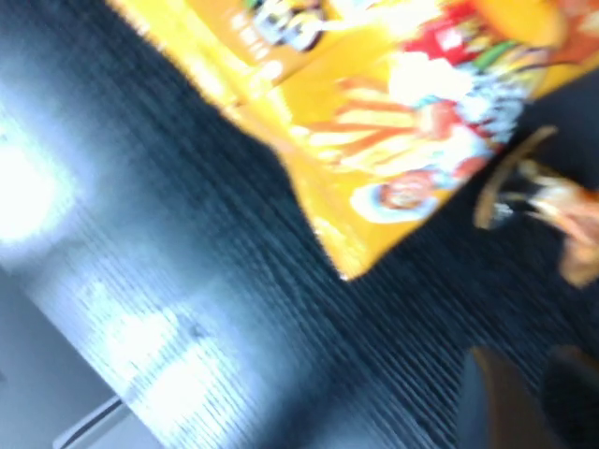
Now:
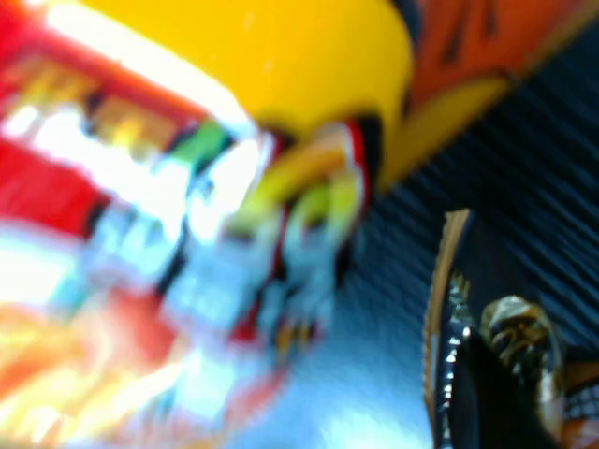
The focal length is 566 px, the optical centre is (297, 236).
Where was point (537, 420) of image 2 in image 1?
on the gripper
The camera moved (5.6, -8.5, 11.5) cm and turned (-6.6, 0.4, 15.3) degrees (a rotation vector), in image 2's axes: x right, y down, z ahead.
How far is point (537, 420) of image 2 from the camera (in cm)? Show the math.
Same point in image 1: it moves with the camera, so can't triangulate
Estimated depth ≈ 8.8 cm
